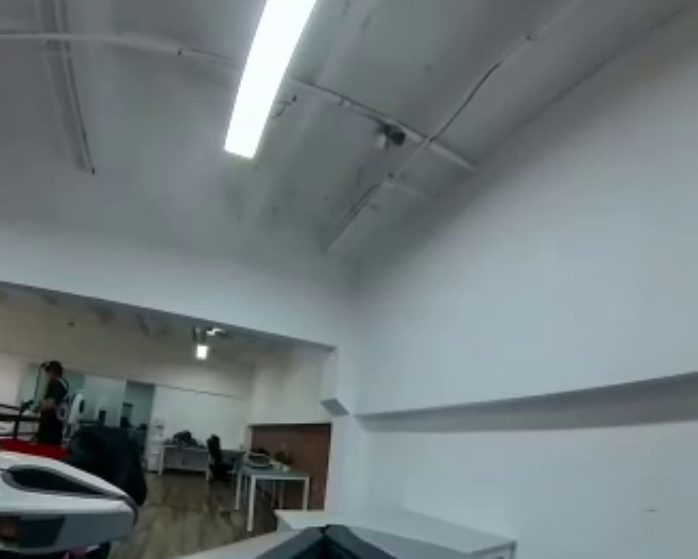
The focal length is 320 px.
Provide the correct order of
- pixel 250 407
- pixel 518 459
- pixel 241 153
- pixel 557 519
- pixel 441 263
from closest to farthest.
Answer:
pixel 557 519, pixel 518 459, pixel 241 153, pixel 441 263, pixel 250 407

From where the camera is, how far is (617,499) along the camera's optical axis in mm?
921

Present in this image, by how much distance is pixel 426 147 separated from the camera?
83.04 inches

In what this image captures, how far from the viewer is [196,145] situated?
254.8cm

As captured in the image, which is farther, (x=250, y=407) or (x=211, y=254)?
(x=250, y=407)

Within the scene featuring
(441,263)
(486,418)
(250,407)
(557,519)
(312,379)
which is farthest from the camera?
(250,407)

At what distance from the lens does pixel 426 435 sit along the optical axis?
2.100 m

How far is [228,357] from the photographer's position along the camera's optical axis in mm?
5472

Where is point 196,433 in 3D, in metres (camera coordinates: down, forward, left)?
(2.542, 4.762, 2.661)

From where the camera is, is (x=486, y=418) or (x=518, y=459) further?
(x=486, y=418)

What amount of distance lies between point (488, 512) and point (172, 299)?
2866mm

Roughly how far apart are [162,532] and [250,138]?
3.839 meters

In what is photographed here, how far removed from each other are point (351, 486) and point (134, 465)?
1.964 metres

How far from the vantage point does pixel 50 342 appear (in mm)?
4306

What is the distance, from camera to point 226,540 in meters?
2.591

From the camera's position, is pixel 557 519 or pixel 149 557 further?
pixel 149 557

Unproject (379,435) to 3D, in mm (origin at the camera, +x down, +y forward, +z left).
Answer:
(1348, 2593, -280)

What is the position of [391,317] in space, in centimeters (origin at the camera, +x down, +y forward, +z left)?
(30.9, 272.1, -36.5)

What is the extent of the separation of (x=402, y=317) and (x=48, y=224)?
129.28 inches

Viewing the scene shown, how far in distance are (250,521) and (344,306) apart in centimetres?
293.4

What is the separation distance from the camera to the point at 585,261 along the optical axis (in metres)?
1.357

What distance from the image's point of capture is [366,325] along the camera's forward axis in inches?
121.30

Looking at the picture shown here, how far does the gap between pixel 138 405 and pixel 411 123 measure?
5.673 metres
